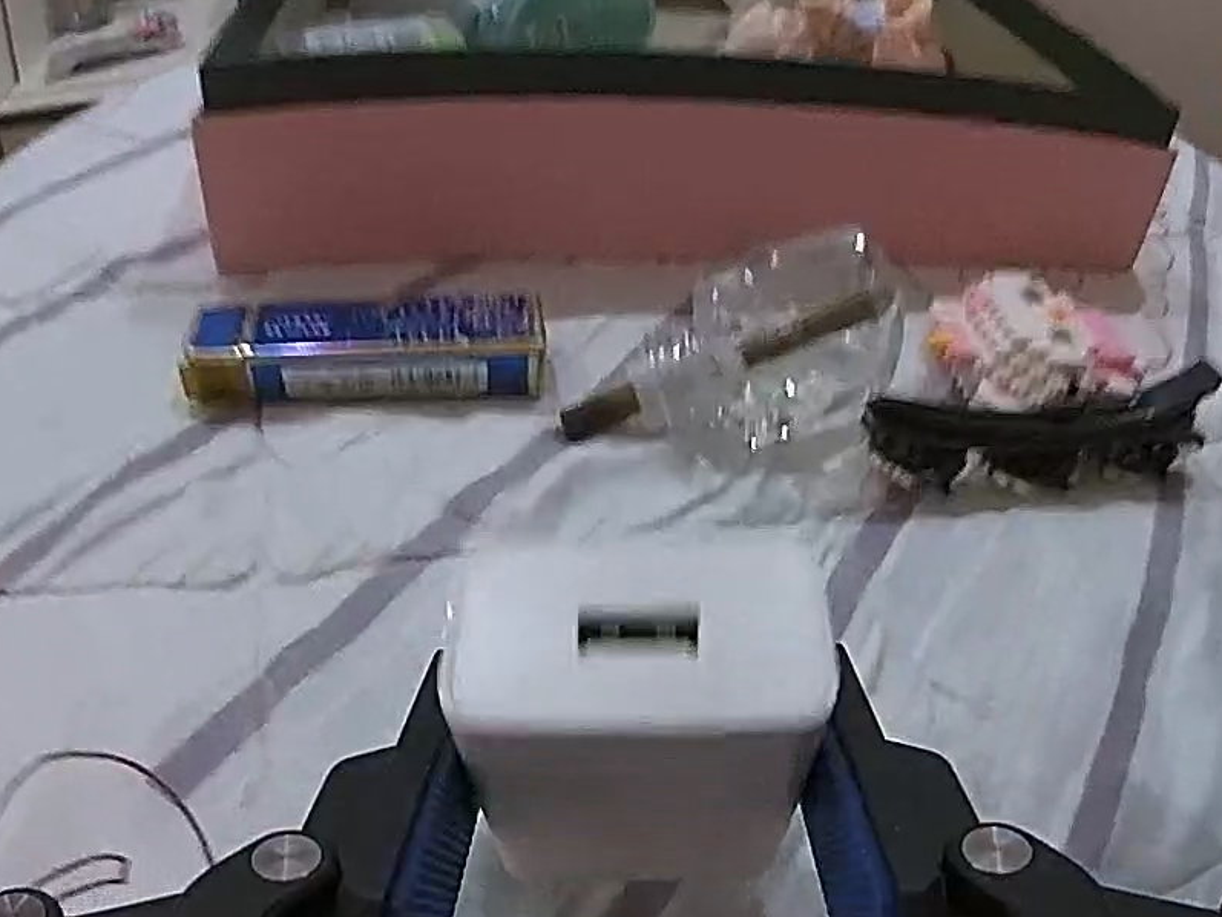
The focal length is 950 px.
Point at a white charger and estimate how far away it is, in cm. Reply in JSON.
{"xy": [638, 700], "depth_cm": 8.6}
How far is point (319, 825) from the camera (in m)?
0.080
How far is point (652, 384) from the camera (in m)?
0.186
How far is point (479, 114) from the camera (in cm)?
21.3
